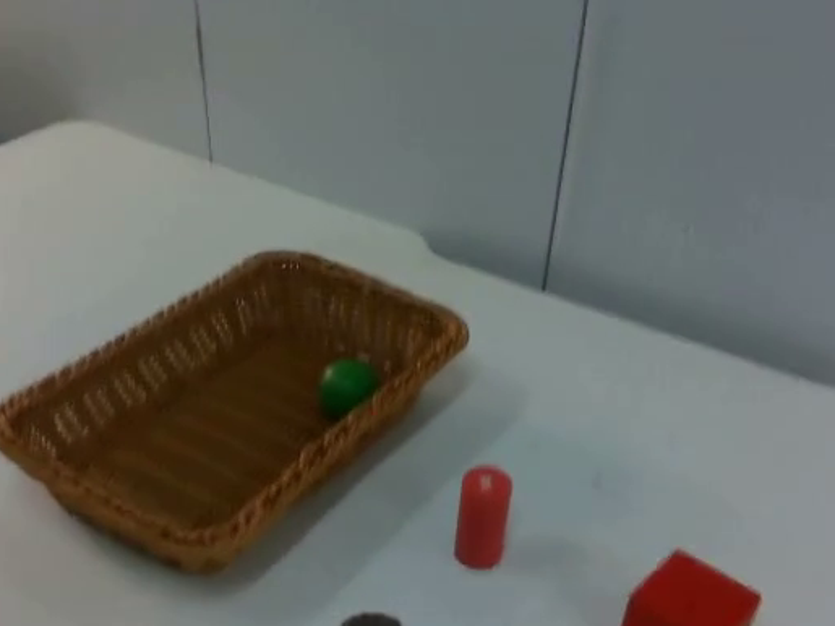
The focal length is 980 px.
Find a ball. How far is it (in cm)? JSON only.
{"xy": [347, 388], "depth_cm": 66.1}
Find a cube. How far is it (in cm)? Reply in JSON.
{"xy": [688, 620], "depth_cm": 49.9}
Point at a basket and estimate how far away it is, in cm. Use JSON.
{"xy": [124, 508], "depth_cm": 54.5}
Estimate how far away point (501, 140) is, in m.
0.845
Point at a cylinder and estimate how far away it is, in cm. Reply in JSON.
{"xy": [482, 516], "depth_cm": 56.3}
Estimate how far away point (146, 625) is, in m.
0.561
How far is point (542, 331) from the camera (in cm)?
80.0
